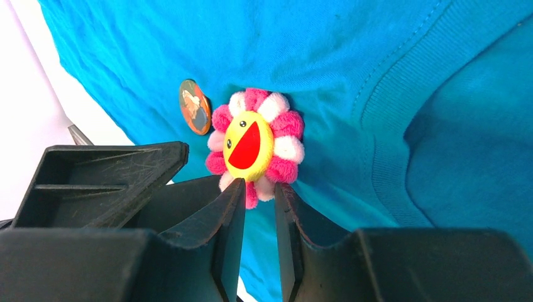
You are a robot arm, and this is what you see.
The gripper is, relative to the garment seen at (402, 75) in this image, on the left.
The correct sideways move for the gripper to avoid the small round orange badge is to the right.
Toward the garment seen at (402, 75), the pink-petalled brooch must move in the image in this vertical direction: up.
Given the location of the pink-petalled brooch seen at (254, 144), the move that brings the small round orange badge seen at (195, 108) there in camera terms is 48 millimetres to the right, 29 millimetres down and 60 millimetres back.
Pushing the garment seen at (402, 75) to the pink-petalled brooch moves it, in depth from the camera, farther
